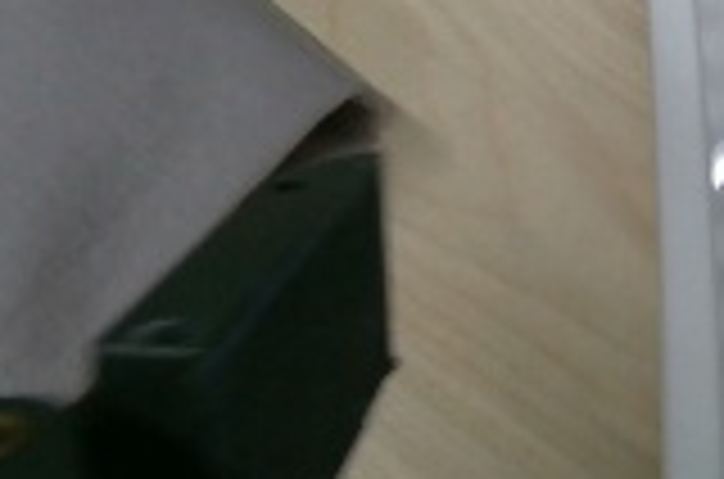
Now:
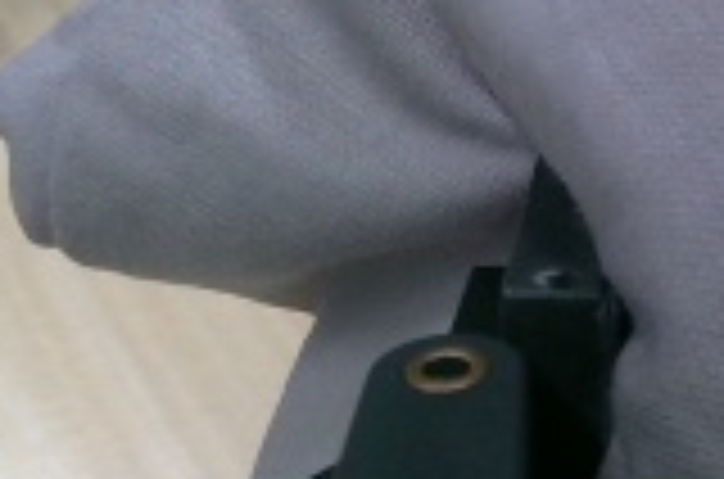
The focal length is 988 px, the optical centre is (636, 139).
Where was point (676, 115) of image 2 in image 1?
out of view
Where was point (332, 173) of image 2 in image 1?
out of view
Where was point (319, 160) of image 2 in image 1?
out of view
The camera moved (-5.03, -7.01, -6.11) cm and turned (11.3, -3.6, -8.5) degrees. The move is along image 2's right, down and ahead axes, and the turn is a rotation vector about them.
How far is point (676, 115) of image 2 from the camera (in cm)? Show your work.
Same point in image 1: out of view, so can't triangulate
Depth by eye ~ 7.4 cm
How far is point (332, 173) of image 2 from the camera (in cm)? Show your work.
Same point in image 1: out of view, so can't triangulate
Depth by eye ~ 9.8 cm
